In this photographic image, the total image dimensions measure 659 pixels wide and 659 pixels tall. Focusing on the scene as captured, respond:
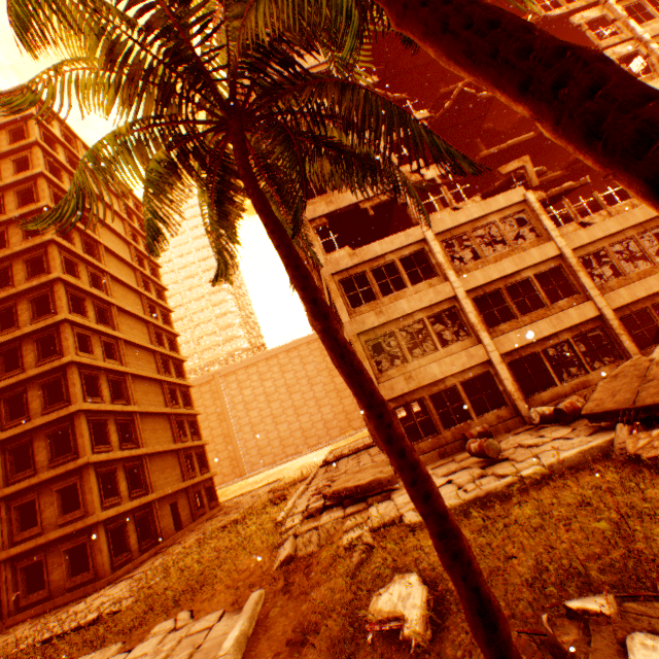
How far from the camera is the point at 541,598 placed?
4.30m

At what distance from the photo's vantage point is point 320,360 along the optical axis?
195 ft

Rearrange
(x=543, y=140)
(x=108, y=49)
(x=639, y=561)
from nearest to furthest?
(x=108, y=49)
(x=639, y=561)
(x=543, y=140)

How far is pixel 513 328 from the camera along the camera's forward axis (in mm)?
13750

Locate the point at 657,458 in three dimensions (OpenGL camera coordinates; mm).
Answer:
(5809, -2289, -5836)

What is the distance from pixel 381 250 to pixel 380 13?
11.5 meters

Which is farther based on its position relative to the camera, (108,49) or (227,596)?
(227,596)

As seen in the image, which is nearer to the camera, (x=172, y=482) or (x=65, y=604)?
(x=65, y=604)

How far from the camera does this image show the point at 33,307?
21547 millimetres

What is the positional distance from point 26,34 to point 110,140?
5.91ft

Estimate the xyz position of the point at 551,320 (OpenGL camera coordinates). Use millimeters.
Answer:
(9165, 361, -13609)

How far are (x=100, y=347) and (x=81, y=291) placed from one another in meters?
4.28

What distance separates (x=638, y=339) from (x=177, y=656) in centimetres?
2712

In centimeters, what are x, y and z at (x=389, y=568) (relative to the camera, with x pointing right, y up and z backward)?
(109, -434, -597)

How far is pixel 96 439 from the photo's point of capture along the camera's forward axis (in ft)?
78.3

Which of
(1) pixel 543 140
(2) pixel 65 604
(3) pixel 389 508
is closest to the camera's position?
(3) pixel 389 508

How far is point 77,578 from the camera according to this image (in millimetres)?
17062

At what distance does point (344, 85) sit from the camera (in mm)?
3701

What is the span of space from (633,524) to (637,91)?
5.94 metres

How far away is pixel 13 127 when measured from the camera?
25.7 m

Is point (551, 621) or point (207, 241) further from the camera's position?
point (207, 241)

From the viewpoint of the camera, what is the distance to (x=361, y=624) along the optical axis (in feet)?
19.1

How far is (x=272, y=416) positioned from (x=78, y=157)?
43263 mm
